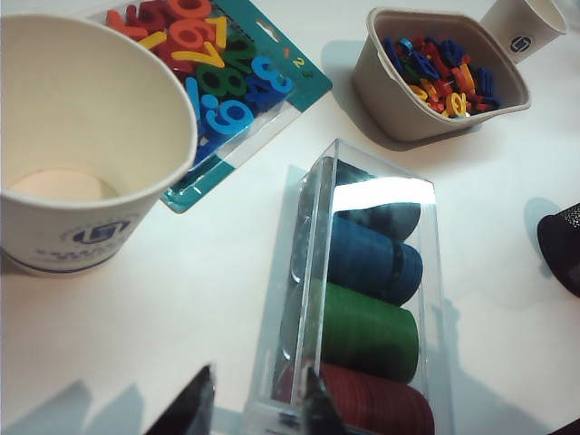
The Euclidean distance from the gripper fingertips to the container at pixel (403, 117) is 256 mm.
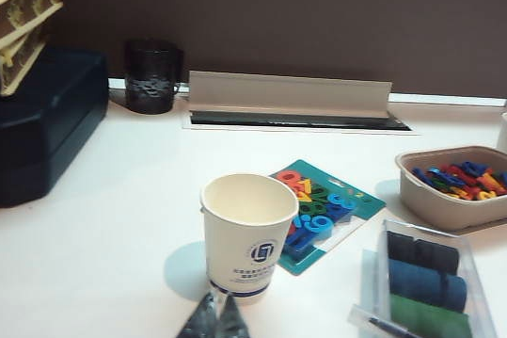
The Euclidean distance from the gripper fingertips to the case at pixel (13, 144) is 364 mm.
